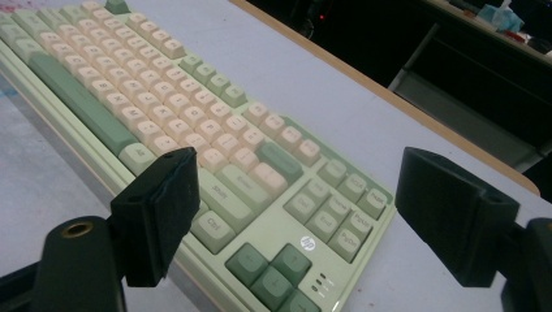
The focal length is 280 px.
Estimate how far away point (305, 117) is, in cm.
33.1
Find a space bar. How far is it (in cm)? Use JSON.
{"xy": [100, 121], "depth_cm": 19.4}
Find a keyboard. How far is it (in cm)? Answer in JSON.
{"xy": [134, 100], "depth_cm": 22.1}
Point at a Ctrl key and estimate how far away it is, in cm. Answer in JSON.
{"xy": [211, 230], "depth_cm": 16.4}
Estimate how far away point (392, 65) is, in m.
1.590
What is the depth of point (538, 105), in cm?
129.0
